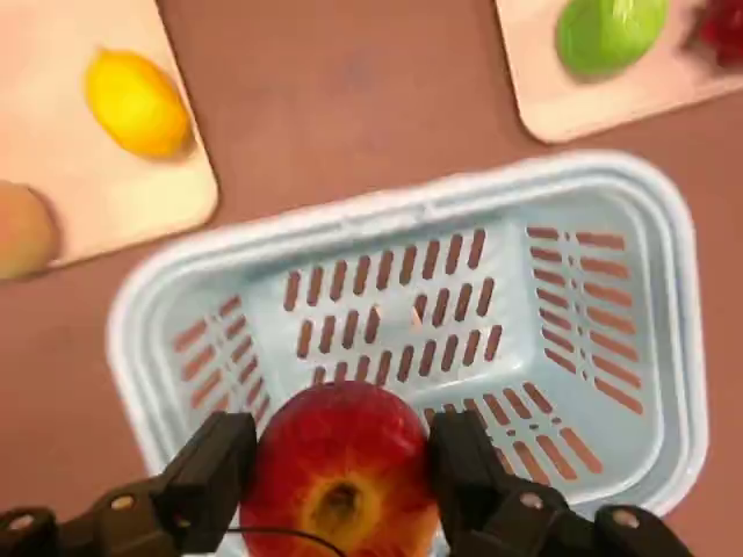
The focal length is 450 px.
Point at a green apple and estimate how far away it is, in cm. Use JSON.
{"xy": [605, 35], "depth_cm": 33.5}
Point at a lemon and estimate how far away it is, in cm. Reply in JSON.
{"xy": [132, 98], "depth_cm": 32.2}
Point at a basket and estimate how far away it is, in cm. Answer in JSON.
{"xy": [523, 295], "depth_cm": 42.3}
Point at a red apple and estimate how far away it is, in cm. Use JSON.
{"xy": [341, 469], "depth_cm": 11.9}
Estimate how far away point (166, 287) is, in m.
0.23
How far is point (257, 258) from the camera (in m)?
0.23
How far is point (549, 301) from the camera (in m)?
0.39
